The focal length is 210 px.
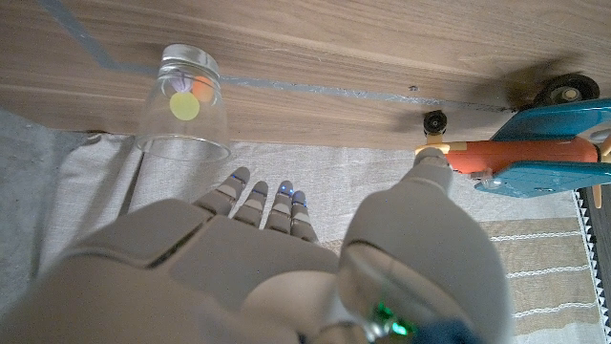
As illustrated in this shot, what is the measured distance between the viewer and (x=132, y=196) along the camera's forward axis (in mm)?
459

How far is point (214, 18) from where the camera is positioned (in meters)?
0.204

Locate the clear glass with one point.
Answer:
(183,99)

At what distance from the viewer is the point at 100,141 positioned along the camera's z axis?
439mm

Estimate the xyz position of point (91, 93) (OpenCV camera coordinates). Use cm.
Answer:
(-32.0, -11.7, 31.1)

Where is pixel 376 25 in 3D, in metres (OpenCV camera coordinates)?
(0.070, -0.147, 0.219)

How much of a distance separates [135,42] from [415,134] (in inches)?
21.39

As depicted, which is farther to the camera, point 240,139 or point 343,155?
point 343,155

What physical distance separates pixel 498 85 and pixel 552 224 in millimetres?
778

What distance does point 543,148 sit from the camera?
1.095 feet

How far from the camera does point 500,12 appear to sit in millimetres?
211

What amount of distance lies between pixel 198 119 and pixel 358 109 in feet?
0.907

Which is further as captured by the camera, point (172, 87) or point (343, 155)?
point (343, 155)

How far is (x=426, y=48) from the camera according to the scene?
0.827 ft

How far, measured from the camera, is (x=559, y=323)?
0.693m

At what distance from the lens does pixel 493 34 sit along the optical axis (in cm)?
23.8

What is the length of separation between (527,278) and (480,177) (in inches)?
23.43

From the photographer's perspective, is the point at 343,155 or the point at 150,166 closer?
the point at 150,166
